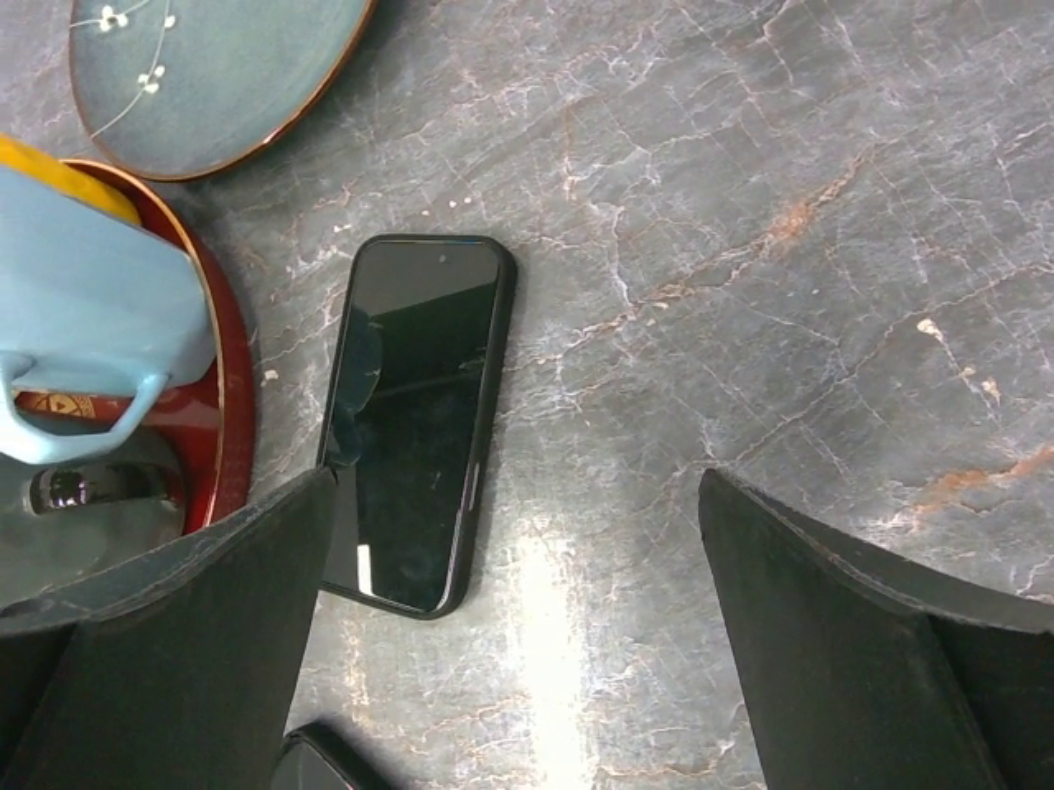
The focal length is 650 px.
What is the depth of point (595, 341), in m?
0.24
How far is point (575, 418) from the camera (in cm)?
24.3
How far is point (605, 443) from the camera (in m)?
0.24
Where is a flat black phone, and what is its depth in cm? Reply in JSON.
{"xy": [412, 422], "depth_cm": 25.7}
